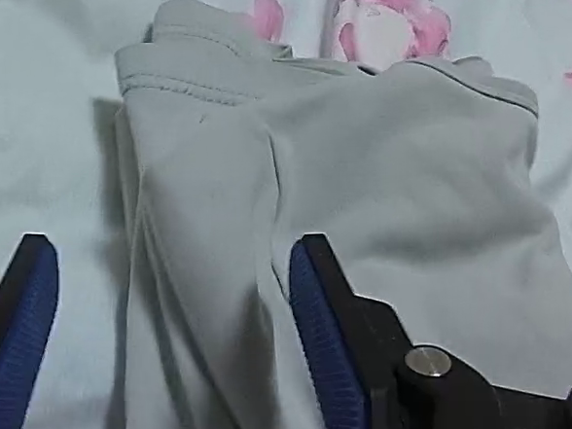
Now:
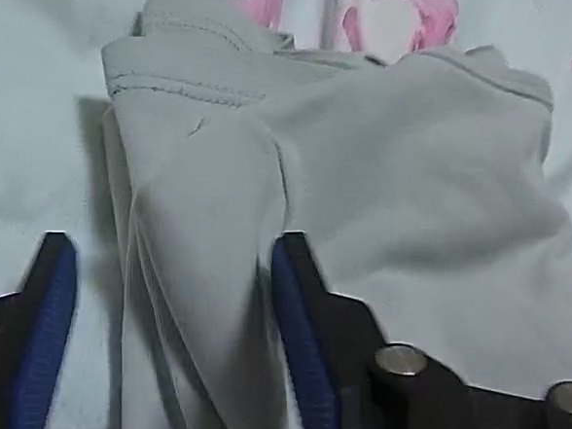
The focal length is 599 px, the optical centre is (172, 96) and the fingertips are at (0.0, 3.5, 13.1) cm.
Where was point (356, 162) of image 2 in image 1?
[347, 159]
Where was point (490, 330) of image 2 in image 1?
[476, 319]
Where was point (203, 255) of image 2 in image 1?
[203, 238]
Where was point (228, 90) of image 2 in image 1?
[229, 92]
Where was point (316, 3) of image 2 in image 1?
[315, 18]
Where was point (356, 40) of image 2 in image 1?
[351, 52]
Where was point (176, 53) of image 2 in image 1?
[182, 56]
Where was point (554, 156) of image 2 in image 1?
[542, 162]
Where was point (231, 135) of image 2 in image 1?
[231, 130]
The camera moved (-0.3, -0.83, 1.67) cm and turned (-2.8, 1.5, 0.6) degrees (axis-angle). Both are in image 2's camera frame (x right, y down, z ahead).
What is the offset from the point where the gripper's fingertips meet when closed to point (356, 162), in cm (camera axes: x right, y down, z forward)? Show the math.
Same point in image 1: (347, 159)
Lens distortion: small
With the camera's turn undone = (347, 159) rotated by (2.8, -1.5, -0.6) degrees = (330, 127)
Parallax in y = 127 - 162 = -35 px
Pixels from centre = 127 - 96 = 31 px
Depth = (focal length * move down - pixels from centre * move ahead) / parallax = (599 * (-0.83) - 31 * 1.67) / (-35) = (-497.17 - 51.77) / (-35) = -548.94 / (-35) = 15.7 cm
Right of the camera: about 5.0 cm
Down from the camera: about 1.8 cm
Offset = (right, down, depth) - fingertips = (5.0, 1.8, 15.7) - (0.0, 3.5, 13.1) = (5.0, -1.7, 2.6) cm
Between the fingers? no
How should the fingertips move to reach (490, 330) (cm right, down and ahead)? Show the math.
Same point in image 1: (476, 319)
Lens distortion: too large to triangulate
Depth: about 14.0 cm
Right of the camera: about 8.8 cm
Down from the camera: about 6.5 cm
Offset = (right, down, depth) - fingertips = (8.8, 6.5, 14.0) - (0.0, 3.5, 13.1) = (8.8, 3.0, 0.9) cm
Between the fingers? no
